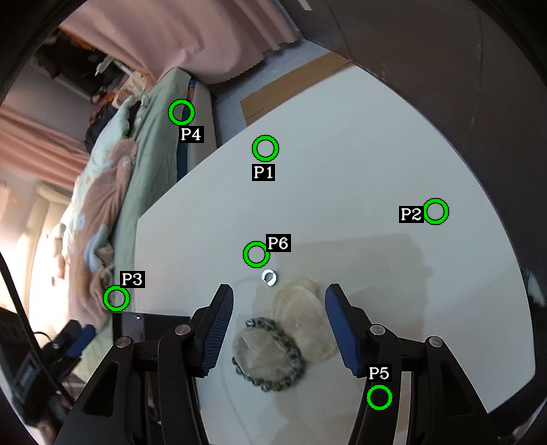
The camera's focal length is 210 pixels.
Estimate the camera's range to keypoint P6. 0.179 meters.
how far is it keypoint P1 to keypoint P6 0.113 meters or so.
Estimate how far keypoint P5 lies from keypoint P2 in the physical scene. I'd say 0.122 meters.
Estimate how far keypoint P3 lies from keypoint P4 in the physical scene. I get 0.738 meters.
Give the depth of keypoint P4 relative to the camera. That's 0.695 meters.
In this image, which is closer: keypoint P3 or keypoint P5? That would be keypoint P5.
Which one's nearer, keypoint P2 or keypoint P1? Closer: keypoint P2
